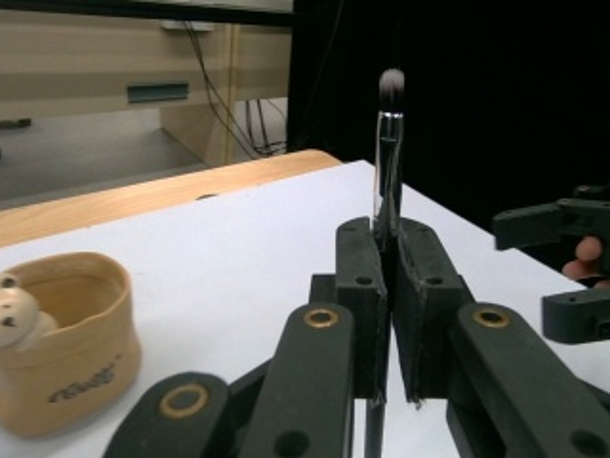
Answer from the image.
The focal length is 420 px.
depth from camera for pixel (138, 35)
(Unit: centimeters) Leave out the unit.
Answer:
134.8
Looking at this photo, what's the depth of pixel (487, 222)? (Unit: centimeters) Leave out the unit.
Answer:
118.7
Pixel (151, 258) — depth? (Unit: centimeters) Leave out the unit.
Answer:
39.5
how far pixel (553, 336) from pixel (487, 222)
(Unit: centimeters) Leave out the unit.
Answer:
109.9
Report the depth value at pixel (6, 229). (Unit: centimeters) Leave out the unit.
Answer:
43.2
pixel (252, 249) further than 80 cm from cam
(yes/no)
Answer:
no
